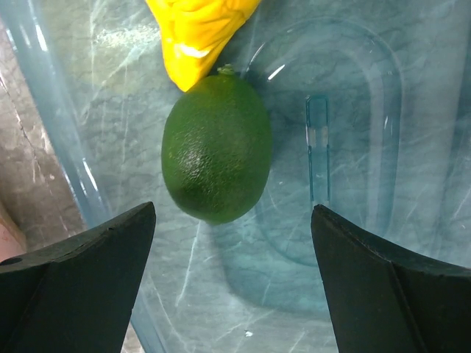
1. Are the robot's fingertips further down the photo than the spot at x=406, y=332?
Nope.
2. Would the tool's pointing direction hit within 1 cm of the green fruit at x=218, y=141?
Nope.
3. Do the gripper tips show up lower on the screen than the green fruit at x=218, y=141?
Yep.
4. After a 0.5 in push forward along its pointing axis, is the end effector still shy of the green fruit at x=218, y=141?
Yep.
